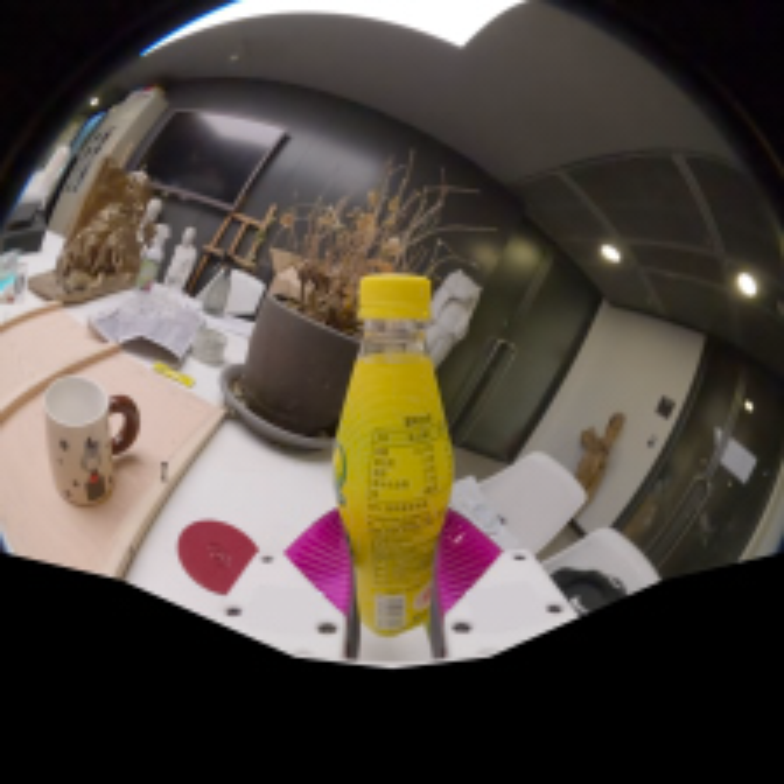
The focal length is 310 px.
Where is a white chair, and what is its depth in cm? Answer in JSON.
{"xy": [533, 498], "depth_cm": 106.3}
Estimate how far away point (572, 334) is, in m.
3.44
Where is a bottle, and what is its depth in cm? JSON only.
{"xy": [397, 456], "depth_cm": 10.4}
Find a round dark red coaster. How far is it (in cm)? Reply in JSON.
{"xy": [218, 551], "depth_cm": 23.3}
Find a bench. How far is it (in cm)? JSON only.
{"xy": [211, 474], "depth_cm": 32.8}
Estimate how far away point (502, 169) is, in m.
2.19
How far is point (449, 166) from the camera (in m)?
2.28
